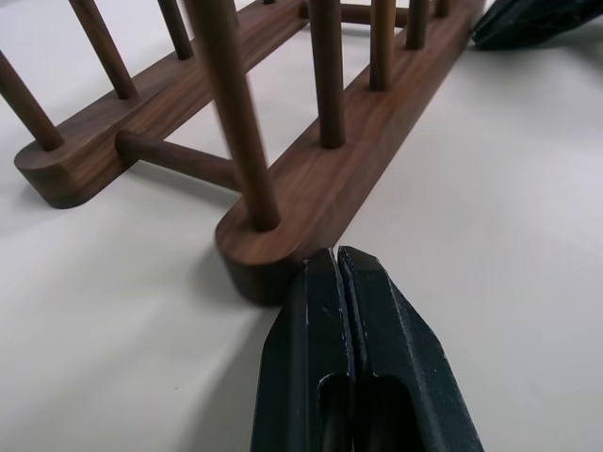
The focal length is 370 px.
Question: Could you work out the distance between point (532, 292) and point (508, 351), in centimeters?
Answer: 1.9 cm

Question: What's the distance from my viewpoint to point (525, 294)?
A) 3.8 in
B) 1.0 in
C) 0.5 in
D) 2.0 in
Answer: A

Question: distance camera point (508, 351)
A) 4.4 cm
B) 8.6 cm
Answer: B

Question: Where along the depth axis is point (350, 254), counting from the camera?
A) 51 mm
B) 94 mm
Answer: B

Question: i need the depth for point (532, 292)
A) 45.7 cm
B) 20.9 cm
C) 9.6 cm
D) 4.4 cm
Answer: C

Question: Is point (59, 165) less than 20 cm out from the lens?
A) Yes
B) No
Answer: A

